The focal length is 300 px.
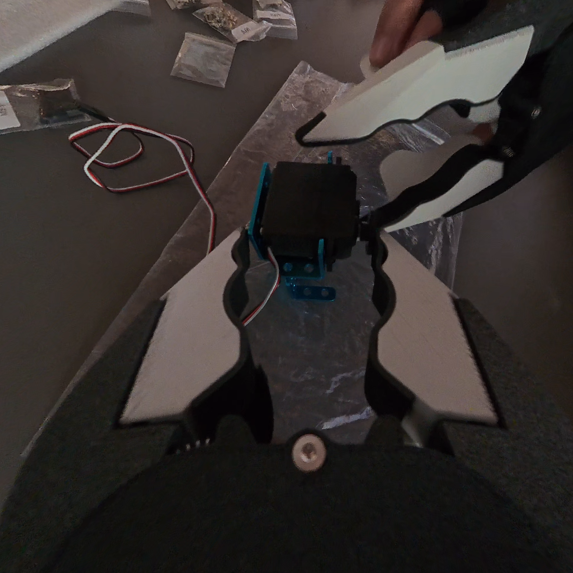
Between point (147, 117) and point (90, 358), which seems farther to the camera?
point (147, 117)

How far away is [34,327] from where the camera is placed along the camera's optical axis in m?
0.155

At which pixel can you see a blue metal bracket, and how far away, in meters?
[260,211], 0.135 meters

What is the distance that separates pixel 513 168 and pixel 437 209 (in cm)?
4.8

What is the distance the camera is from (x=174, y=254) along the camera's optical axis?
0.578 ft

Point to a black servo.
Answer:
(306, 201)

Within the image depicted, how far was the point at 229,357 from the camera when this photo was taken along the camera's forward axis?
76mm

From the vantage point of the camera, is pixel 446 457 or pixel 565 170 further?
pixel 565 170

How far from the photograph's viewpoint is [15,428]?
142mm

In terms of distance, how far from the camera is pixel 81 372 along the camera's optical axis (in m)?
0.151

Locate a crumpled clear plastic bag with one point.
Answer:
(304, 365)

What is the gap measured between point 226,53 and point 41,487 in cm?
29.1

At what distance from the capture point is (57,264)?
166mm

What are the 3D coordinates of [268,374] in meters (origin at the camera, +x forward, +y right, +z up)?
(0.162, -0.008, -0.044)

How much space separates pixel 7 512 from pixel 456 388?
84 mm

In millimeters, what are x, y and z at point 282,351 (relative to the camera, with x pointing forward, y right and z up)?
(167, -1, -34)

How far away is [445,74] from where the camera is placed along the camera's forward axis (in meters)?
0.106

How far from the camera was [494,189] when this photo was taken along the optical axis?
0.165m

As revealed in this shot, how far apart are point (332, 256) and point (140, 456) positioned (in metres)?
0.093
